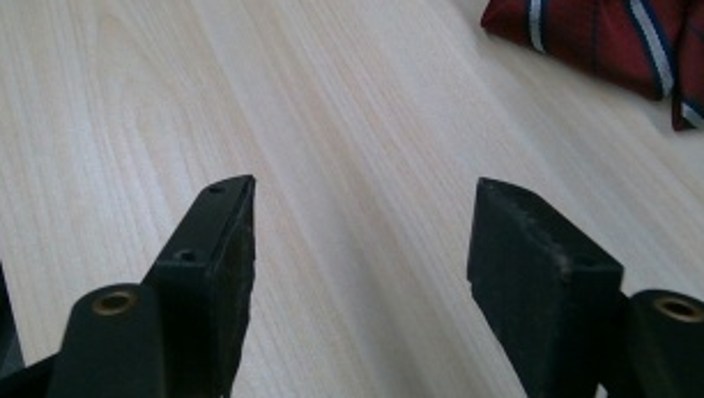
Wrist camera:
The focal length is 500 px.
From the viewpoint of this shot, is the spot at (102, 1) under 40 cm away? Yes.
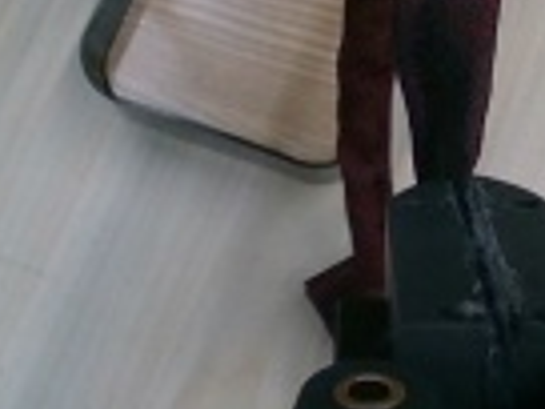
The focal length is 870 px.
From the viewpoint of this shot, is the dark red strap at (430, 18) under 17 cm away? Yes.
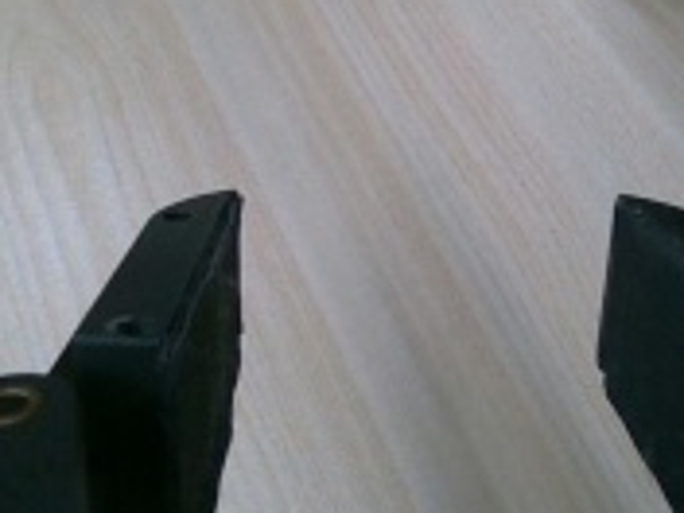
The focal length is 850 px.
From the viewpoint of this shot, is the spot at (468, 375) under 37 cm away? Yes.
